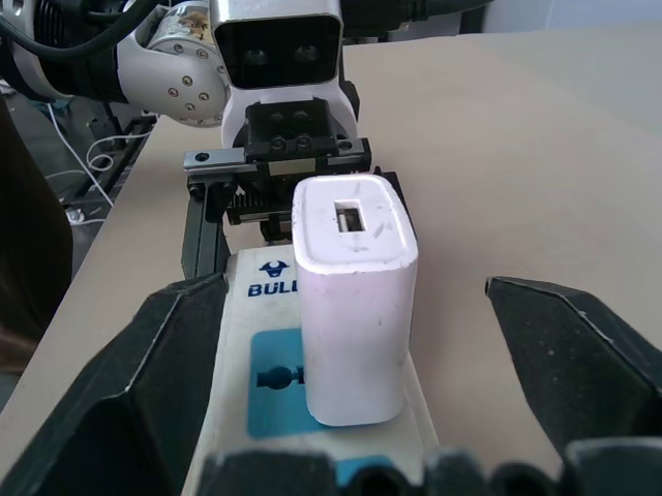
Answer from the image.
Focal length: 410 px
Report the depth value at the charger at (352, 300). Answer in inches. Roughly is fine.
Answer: The distance between the lens and the charger at (352, 300) is 3 in.
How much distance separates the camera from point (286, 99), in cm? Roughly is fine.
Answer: The depth of point (286, 99) is 17 cm.
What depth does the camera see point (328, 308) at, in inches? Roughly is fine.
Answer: Point (328, 308) appears at a camera distance of 3 in.
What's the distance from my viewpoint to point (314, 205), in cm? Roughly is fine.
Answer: Point (314, 205) has a depth from the camera of 10 cm.
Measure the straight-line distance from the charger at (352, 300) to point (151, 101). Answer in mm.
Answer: The real-world distance between the charger at (352, 300) and point (151, 101) is approximately 220 mm.
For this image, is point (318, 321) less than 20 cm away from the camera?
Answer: Yes.
